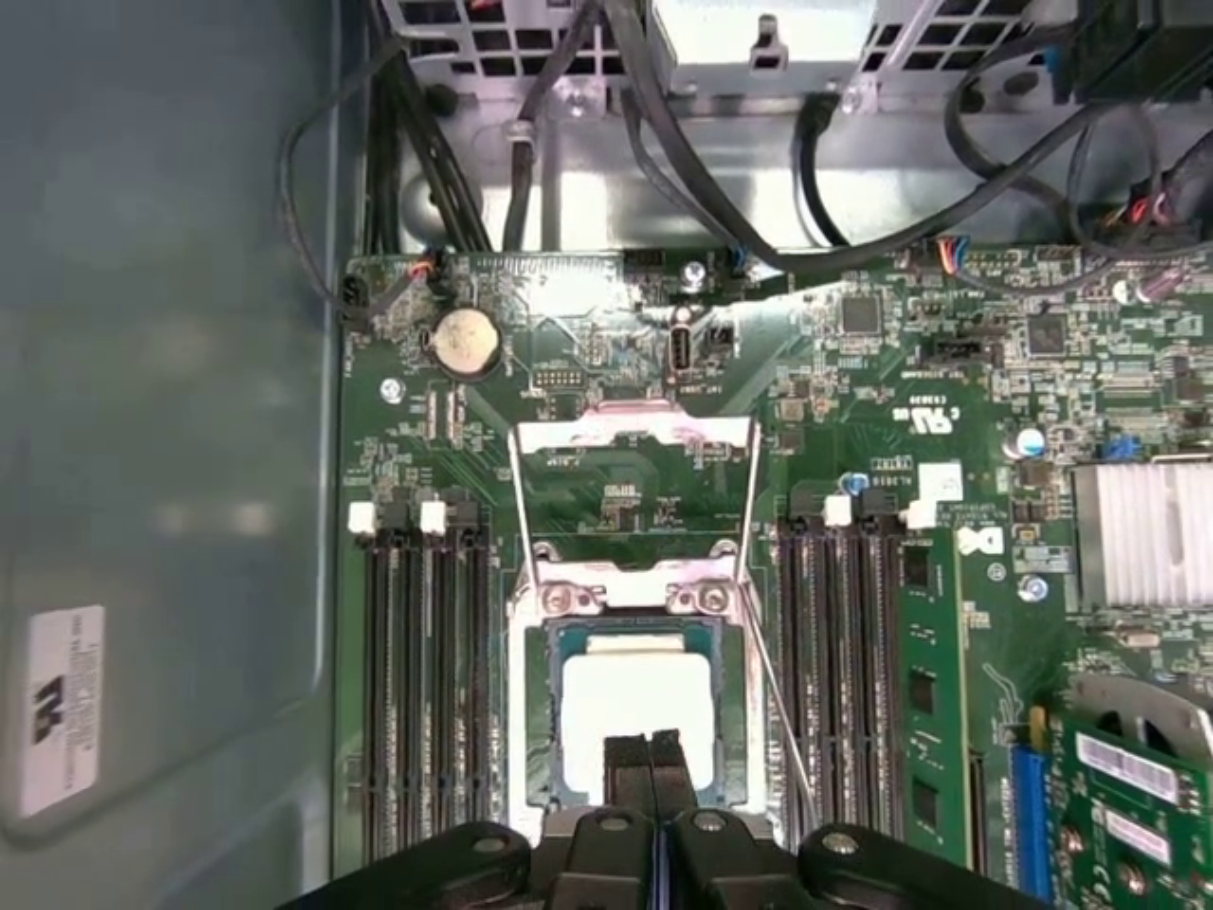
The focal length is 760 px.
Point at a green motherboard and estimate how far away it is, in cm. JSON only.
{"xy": [654, 454], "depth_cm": 23.2}
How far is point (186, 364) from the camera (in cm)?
15.5
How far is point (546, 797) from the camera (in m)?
0.22
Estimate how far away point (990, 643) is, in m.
0.23
